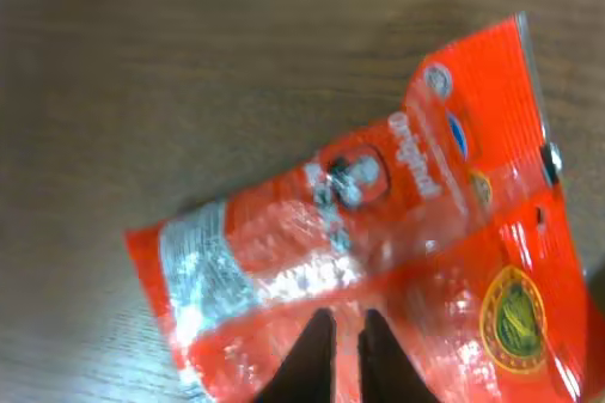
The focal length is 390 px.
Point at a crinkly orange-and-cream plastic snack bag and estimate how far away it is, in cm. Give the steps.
Location: (409, 227)
Endpoints: (158, 322), (563, 203)
Size in pixels = √((563 − 158)² + (322 − 203)²) = 422 px
Actual size ≈ 13.6 cm
Depth = focal length × actual size ÷ size in pixels = 390 × 13.6 ÷ 422 = 12.6 cm
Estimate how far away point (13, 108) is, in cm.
20.3
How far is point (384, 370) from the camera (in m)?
0.064
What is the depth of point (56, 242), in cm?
19.4
